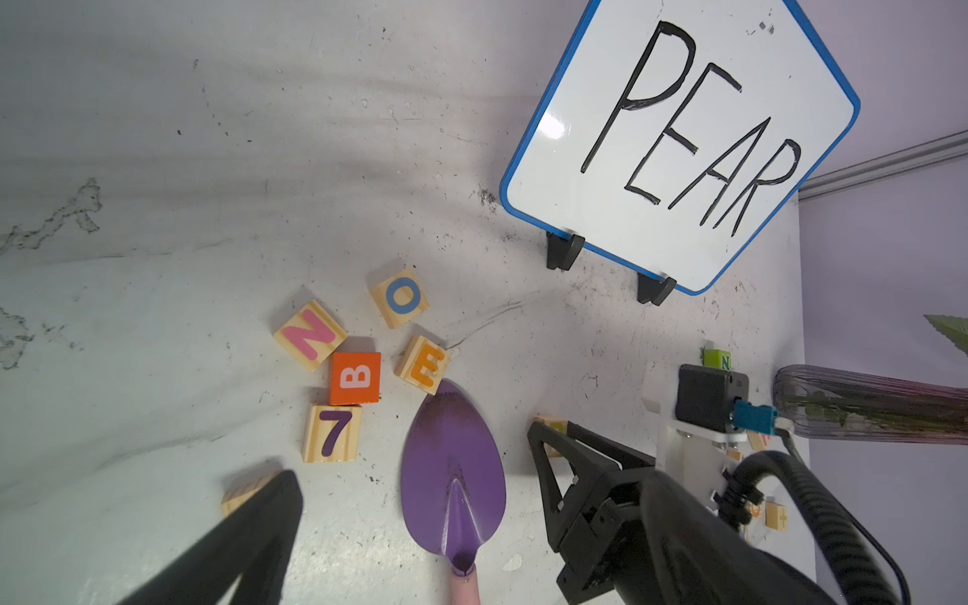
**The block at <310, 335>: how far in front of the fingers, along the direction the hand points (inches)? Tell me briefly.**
The block at <310, 335>: 4.3 inches.

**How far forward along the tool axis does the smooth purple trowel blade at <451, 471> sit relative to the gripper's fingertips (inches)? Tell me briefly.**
That'd be 3.6 inches.

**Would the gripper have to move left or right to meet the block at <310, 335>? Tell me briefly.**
Left, judging by the image.

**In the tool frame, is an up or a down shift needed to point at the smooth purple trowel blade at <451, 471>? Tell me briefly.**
Move the gripper down.

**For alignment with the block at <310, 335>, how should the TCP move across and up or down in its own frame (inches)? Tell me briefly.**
Shift 3.9 inches left and 0.8 inches down.

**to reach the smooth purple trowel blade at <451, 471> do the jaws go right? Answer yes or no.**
No

